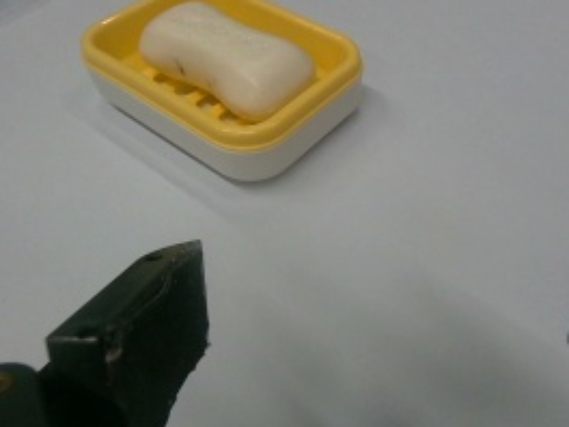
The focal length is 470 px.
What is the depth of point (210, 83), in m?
0.225
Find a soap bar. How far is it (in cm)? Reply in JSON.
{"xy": [233, 59], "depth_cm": 21.8}
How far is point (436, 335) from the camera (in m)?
0.185
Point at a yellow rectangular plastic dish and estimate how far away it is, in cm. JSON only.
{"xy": [248, 149], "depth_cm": 20.1}
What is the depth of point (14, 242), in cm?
20.7
